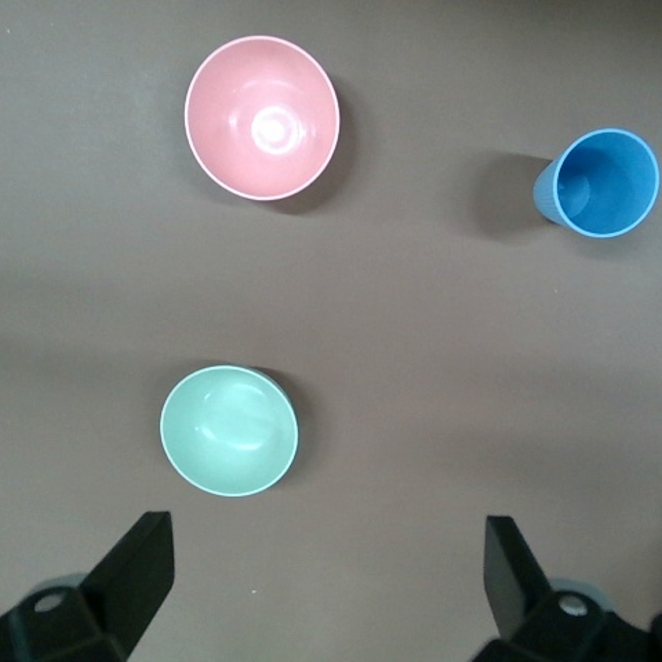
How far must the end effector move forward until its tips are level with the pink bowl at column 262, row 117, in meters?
Around 0.376 meters to go.
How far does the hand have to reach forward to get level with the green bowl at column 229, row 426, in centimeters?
Something like 40.0 centimeters.
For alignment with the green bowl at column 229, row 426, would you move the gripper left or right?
Easy: left.
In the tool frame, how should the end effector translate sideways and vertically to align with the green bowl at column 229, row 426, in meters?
It's 0.134 meters to the left and 0.087 meters down in the gripper's frame.
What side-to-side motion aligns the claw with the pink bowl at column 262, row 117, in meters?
Roughly 0.088 meters to the left.
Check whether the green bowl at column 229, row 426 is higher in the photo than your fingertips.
Yes.
